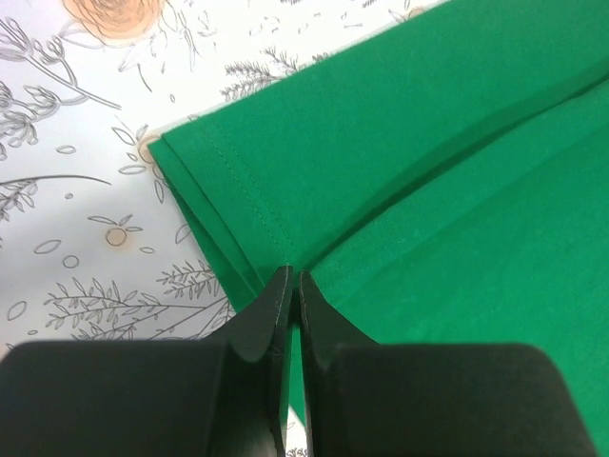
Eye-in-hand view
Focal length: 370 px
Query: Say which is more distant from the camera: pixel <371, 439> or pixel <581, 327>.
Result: pixel <581, 327>
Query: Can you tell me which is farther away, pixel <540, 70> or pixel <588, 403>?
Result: pixel <588, 403>
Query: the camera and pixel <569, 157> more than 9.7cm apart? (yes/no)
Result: yes
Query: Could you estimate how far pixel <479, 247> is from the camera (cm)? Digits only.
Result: 20.2
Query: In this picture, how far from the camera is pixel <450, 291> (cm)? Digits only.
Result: 20.1
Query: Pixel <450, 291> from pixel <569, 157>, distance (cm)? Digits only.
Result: 10.1
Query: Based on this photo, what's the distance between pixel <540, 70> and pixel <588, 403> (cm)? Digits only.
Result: 20.0
